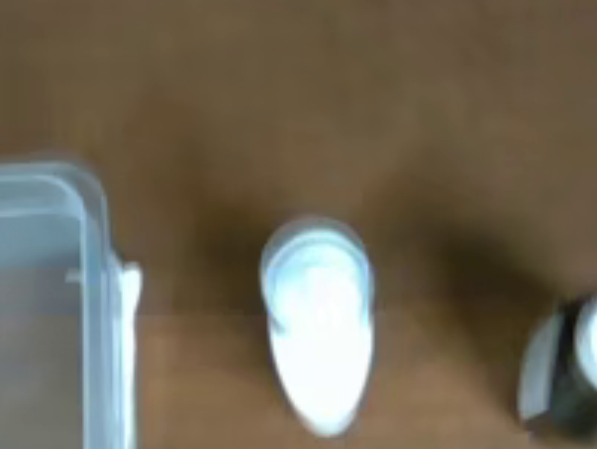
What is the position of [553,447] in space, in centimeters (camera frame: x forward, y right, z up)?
(39.3, 9.7, -8.8)

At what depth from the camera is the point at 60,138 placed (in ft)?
1.448

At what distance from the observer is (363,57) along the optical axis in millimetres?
444

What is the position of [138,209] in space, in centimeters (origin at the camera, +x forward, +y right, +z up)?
(43.0, -7.3, 0.7)

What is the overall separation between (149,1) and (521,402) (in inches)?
9.56

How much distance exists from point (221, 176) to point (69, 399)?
0.119 meters

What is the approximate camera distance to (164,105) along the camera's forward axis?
0.443m

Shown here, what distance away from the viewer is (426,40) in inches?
17.49

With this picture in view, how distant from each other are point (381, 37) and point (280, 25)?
0.147ft

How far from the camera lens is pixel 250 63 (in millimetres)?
446

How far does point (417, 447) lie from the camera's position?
1.295ft

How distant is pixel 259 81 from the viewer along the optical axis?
0.444m

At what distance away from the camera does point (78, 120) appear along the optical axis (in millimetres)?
443

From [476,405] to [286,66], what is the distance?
0.551 feet

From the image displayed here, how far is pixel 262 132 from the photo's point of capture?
0.437 m

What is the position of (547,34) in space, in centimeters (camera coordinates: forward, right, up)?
(44.2, 10.1, 7.9)

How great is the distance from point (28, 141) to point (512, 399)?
24.0cm

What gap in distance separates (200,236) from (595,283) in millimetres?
161
